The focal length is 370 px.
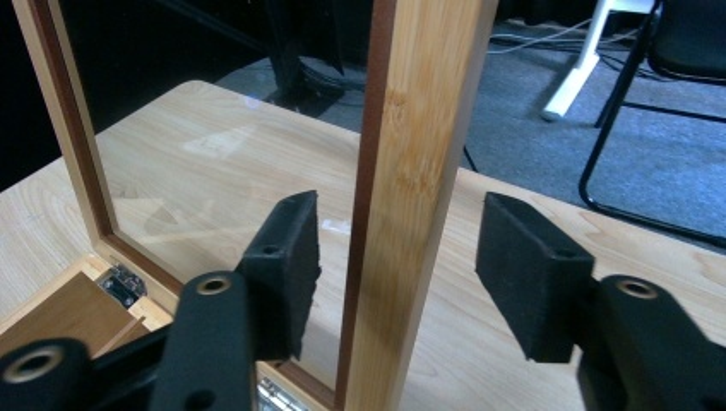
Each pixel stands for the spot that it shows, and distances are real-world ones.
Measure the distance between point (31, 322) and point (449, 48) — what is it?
0.934ft

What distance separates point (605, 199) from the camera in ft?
3.50

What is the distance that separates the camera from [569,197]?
110.2 cm

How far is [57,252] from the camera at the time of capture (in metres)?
0.35

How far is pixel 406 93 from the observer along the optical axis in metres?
0.09

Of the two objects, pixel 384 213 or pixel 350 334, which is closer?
pixel 384 213

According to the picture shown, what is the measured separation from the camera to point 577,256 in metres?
0.07

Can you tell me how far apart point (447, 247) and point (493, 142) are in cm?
110.3

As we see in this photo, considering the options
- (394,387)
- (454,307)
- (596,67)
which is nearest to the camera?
(394,387)

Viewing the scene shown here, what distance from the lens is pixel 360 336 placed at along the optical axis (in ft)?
0.41

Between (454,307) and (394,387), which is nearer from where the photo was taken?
(394,387)

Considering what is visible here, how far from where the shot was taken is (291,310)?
7.7 centimetres

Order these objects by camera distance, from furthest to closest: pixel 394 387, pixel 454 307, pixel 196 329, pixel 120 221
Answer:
1. pixel 454 307
2. pixel 120 221
3. pixel 394 387
4. pixel 196 329

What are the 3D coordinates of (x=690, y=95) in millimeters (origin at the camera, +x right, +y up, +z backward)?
(1185, 401, -1328)

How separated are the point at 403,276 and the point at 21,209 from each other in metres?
0.49

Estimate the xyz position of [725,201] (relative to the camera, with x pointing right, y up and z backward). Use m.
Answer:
(1.000, 0.014, -1.017)

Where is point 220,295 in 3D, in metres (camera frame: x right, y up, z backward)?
(-0.025, -0.016, -0.067)

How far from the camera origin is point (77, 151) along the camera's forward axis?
8.20 inches

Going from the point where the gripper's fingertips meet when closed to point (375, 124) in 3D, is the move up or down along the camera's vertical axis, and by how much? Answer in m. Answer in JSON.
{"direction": "up", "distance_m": 0.029}

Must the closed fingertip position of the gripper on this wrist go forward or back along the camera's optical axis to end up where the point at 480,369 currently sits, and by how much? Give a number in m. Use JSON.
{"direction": "forward", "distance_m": 0.127}

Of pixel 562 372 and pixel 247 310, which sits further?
pixel 562 372

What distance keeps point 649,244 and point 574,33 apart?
5.792 feet

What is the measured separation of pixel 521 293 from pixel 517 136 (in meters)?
1.36

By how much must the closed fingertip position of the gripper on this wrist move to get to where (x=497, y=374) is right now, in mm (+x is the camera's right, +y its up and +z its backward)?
(78, -99, -124)

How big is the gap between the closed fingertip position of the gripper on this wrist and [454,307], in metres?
0.18

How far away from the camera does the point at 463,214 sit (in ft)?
1.07
